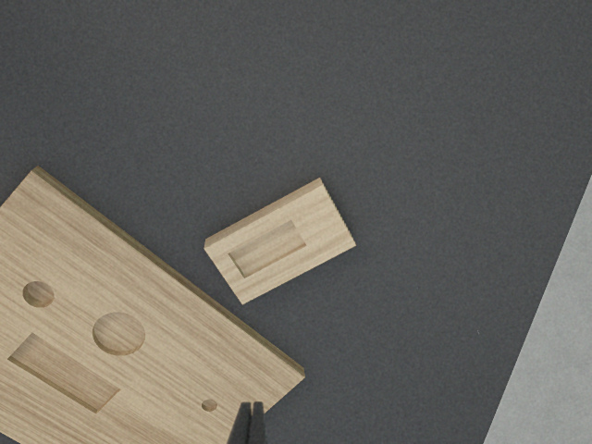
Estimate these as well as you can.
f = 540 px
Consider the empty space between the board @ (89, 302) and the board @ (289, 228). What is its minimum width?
about 1.5 centimeters

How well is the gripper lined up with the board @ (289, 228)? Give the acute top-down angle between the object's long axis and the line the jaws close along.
about 27 degrees

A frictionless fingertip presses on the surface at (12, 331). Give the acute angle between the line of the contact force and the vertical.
about 0 degrees

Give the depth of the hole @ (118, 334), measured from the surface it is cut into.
about 0.5 centimeters

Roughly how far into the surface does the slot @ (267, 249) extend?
about 0.5 centimeters

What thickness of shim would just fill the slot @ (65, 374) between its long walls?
about 2.6 centimeters

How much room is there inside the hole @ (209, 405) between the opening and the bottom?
about 0.5 centimeters

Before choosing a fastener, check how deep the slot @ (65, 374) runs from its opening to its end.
about 0.4 centimeters

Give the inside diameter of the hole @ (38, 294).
about 1.8 centimeters

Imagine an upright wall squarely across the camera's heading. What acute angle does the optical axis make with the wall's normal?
about 67 degrees

